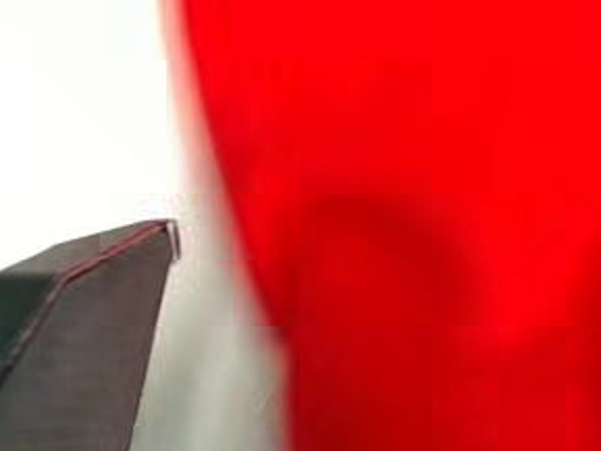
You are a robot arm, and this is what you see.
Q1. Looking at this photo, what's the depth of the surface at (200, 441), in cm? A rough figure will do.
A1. Depth: 12cm.

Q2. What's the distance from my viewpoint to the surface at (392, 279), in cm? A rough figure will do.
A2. It's roughly 13cm from the lens.

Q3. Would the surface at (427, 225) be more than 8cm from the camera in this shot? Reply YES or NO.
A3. YES

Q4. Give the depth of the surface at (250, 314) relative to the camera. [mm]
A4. 129mm or so.

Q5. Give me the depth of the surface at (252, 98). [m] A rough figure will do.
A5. Maybe 0.14m.

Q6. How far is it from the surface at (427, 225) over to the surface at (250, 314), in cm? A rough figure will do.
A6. 3cm

